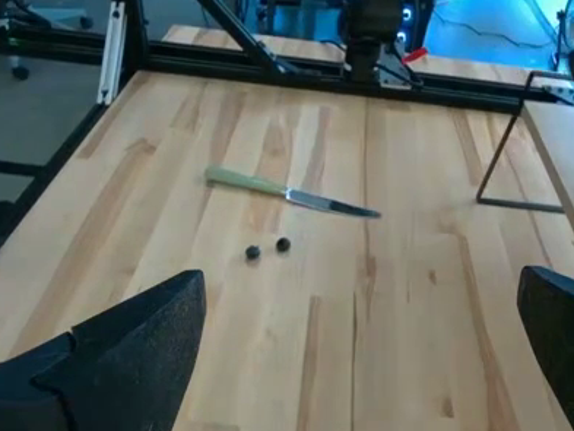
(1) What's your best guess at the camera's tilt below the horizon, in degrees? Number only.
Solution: 44
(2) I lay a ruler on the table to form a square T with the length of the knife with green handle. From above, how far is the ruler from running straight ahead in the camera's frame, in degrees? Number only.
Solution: 18
